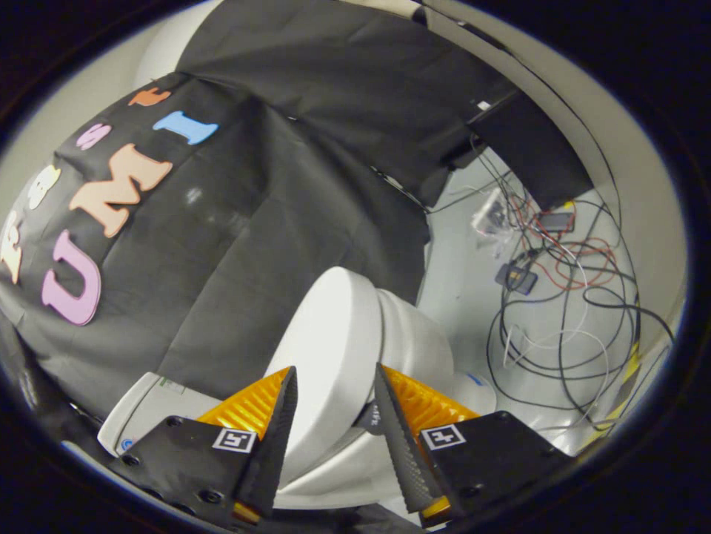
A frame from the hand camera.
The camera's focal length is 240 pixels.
Q1. How far away from the viewer does the spot at pixel (287, 186) sit?
A1. 76.3 cm, roughly.

Q2. please estimate depth for the spot at pixel (165, 257)
A2. 53.3 cm.

Q3. I want to know how far the spot at pixel (316, 256) is from the spot at pixel (521, 322).
A3. Approximately 60.6 cm.

Q4. What depth would a depth sensor at the camera report for the spot at pixel (316, 256)?
A4. Roughly 75.5 cm from the viewpoint.

Q5. Order the spot at pixel (521, 322) and the spot at pixel (281, 256) by distance to the camera: which is closest?
A5. The spot at pixel (521, 322) is the nearer one.

Q6. What is the direct line distance between the spot at pixel (287, 186) and the spot at pixel (281, 256)?
A6. About 28.8 cm, straight-line.

